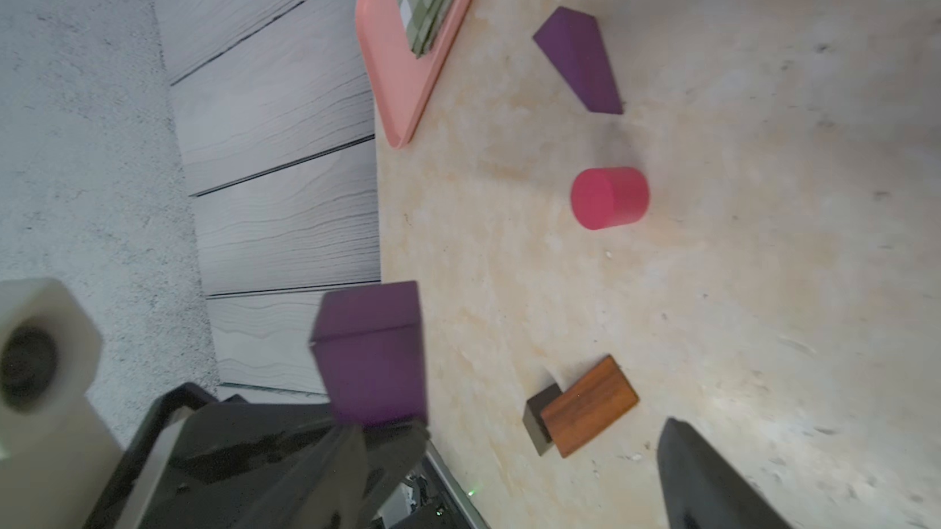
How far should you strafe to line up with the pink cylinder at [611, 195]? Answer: 4.5 centimetres right
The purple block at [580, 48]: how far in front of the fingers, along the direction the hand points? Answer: 15.4 centimetres
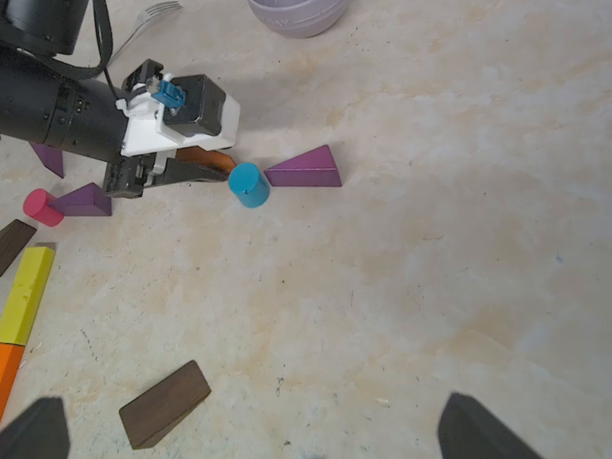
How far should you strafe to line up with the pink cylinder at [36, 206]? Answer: 23.0 centimetres left
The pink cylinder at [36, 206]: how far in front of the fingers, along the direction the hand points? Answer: 28.7 centimetres
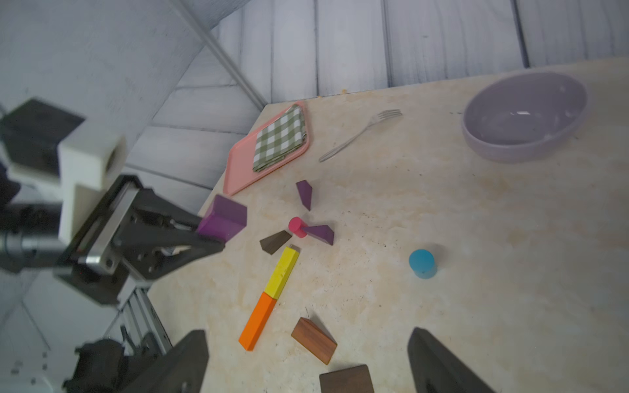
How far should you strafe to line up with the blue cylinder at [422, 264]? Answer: 13.8 centimetres right
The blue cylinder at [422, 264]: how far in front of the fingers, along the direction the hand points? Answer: 15.4 centimetres
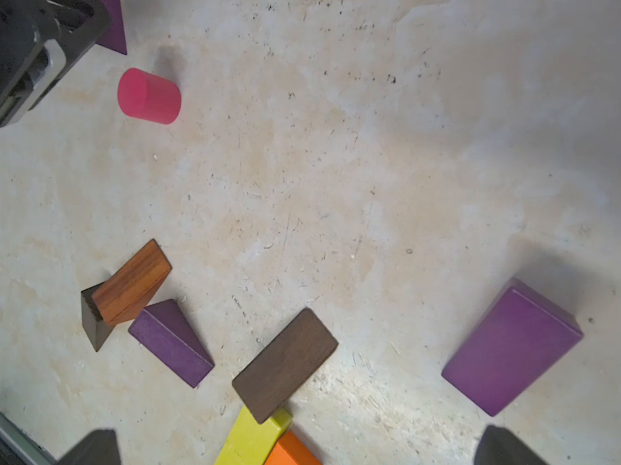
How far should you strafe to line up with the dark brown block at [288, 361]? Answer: 0.9 centimetres left
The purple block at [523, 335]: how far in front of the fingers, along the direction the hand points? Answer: 5.8 centimetres
